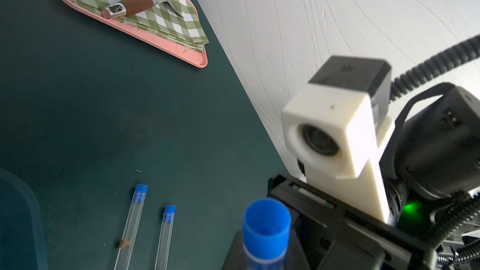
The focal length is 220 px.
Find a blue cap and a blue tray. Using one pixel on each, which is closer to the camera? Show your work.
Blue cap: pixel (260, 248), depth ≈ 6.5 cm
Blue tray: pixel (16, 253), depth ≈ 17.6 cm
Depths: 6.5 < 17.6
Closer: blue cap
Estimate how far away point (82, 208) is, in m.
0.250
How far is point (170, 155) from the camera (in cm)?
37.4
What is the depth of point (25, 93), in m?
0.248
